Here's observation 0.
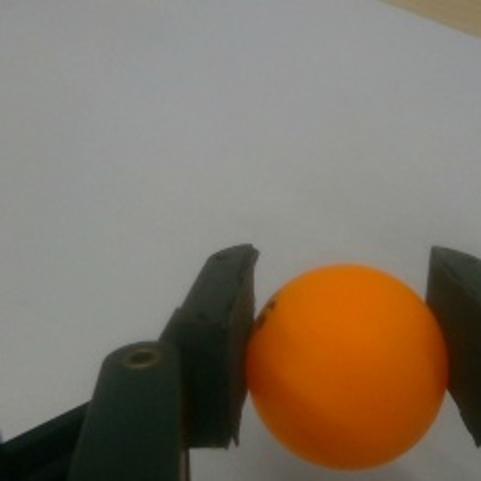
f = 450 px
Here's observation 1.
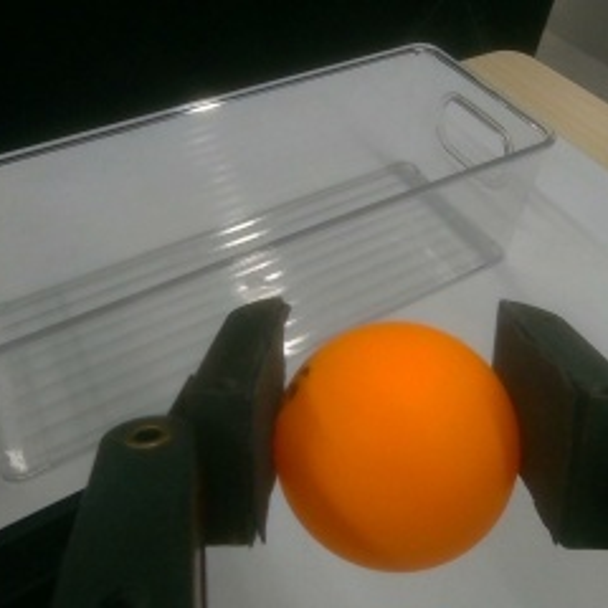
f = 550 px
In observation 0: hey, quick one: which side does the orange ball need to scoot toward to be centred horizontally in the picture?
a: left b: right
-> a
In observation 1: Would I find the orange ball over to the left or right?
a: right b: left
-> a
